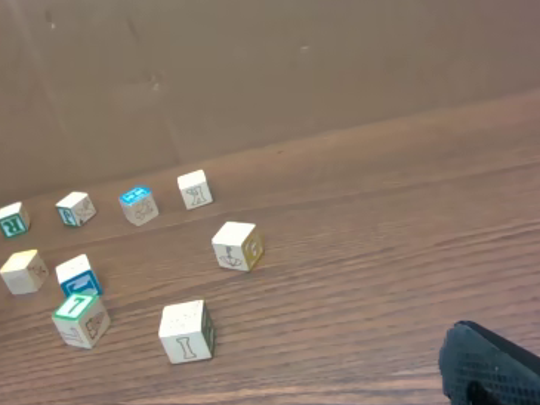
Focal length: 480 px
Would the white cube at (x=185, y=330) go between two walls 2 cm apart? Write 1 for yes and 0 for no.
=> 0
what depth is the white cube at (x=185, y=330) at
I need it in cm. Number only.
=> 32.6
